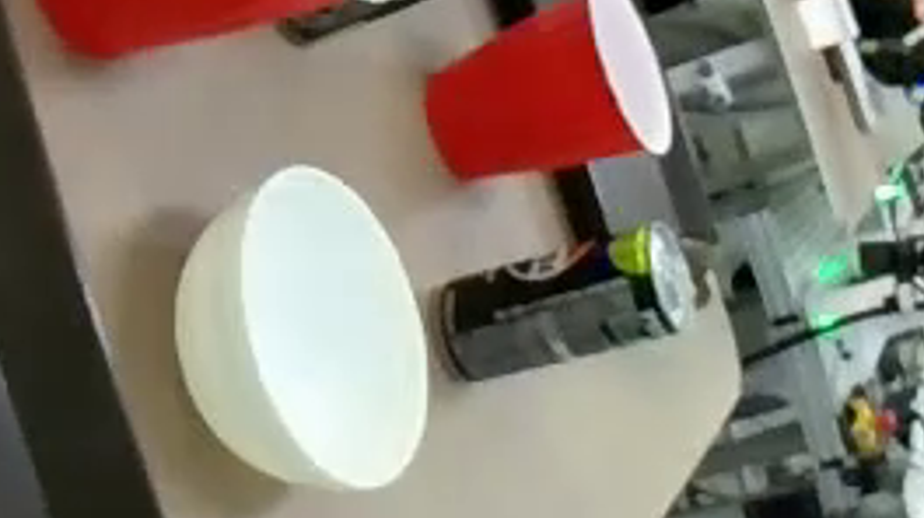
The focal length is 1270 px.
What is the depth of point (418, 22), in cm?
66.9
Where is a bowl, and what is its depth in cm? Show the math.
Position in the image: (295, 309)
Edge pixels: (301, 166), (301, 481)
Span in pixels = 481 - 166 = 315 px
Physical span ≈ 10.7 cm
Distance from the camera = focal length · physical span / span in pixels = 1270 · 10.7 / 315 = 43.1 cm
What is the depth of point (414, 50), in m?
0.659
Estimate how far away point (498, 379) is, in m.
0.622
